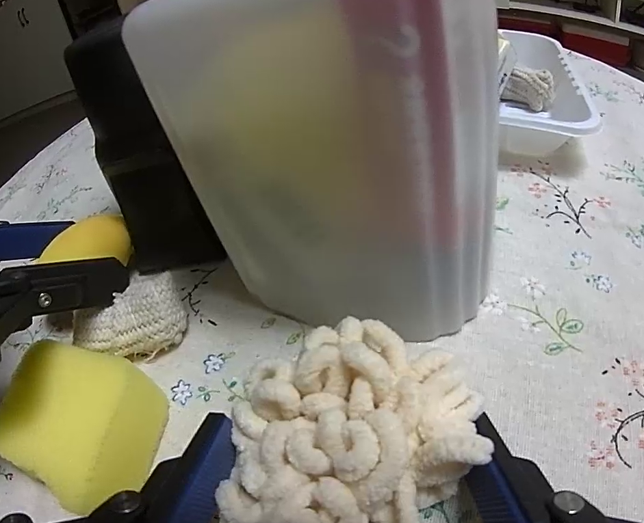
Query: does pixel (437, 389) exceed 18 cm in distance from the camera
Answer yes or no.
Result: no
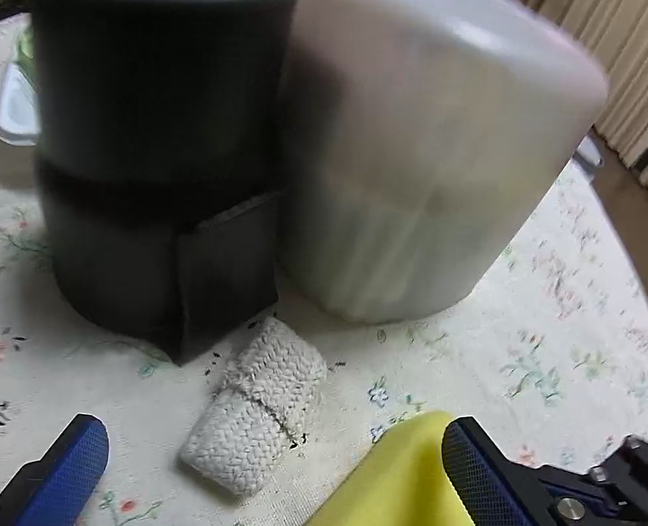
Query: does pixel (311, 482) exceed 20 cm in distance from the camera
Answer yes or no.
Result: no
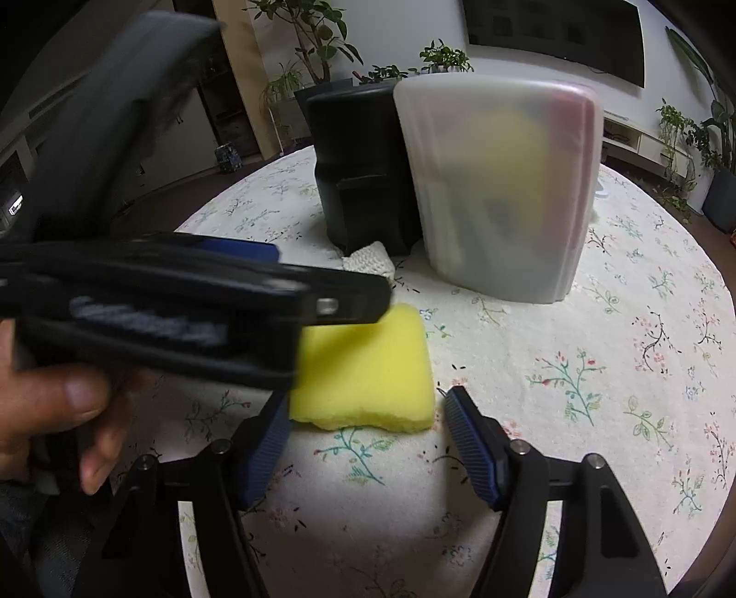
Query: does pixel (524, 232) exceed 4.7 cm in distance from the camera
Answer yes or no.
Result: yes
